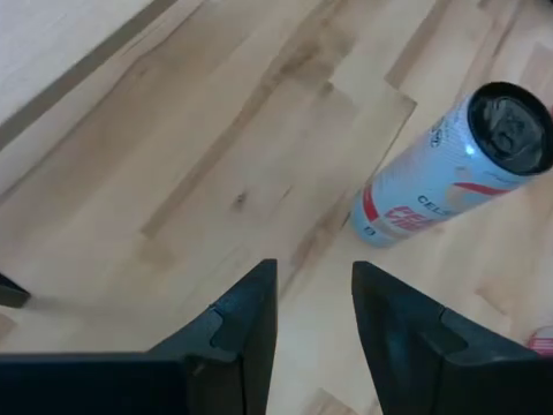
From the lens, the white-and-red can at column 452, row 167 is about 0.201 m away.
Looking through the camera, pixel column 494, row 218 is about 0.358 m away.
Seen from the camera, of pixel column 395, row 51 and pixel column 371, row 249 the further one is pixel column 395, row 51.
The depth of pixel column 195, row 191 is 0.306 m.
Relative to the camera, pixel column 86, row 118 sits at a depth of 0.307 m.
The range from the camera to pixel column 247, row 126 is 0.335 m.
